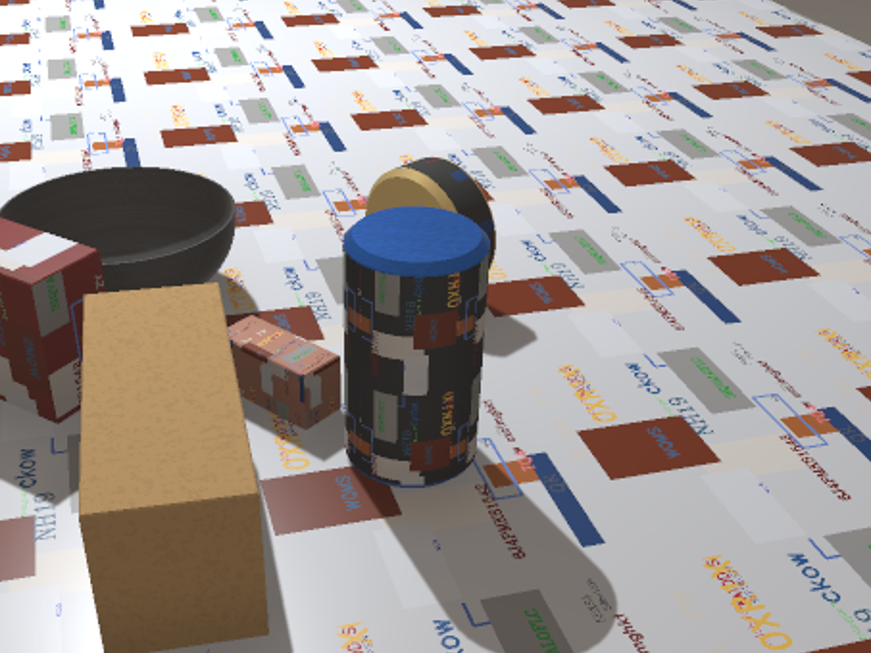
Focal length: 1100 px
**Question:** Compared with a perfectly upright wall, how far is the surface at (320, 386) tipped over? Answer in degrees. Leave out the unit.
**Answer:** 0

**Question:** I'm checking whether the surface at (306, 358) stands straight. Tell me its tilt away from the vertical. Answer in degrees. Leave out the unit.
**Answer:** 90

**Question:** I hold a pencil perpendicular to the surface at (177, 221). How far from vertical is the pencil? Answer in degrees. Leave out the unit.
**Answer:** 54

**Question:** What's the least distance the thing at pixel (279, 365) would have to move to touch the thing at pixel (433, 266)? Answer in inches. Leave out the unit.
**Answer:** 0.8

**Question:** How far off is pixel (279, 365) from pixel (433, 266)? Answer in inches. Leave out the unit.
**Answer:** 5.0

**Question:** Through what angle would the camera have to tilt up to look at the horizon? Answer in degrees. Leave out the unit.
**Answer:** 30

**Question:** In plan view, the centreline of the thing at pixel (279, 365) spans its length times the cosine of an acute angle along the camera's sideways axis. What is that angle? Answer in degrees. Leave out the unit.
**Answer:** 38

